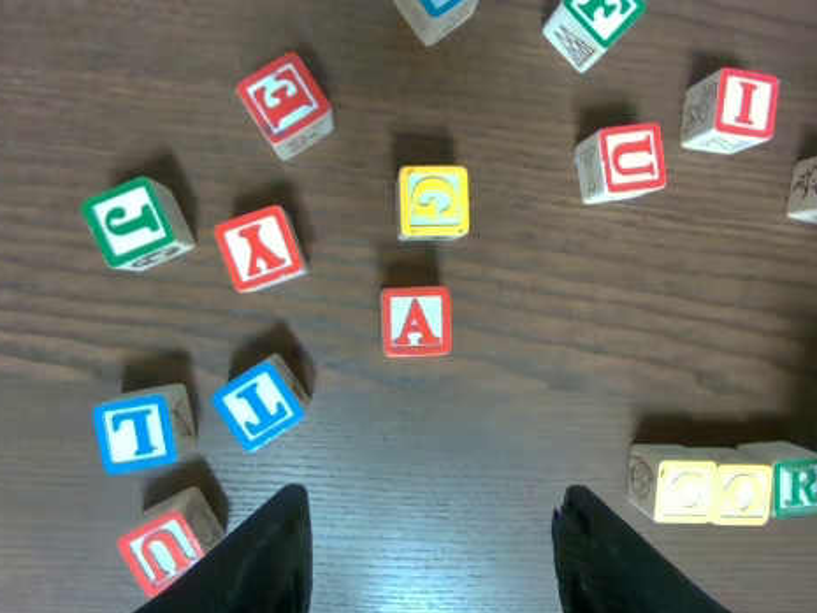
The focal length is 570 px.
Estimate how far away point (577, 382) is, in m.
0.295
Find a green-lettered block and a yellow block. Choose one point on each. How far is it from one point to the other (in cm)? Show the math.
Green-lettered block: pixel (798, 464), depth ≈ 27.9 cm
Yellow block: pixel (434, 213), depth ≈ 25.1 cm
Offset across the image ≈ 21.5 cm
Depth offset = 27.9 - 25.1 = 2.8 cm
Distance = √(offset across the image² + depth offset²) = √(21.5² + 2.8²) = 21.7 cm
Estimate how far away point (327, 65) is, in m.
0.272
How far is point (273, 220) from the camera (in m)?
0.243
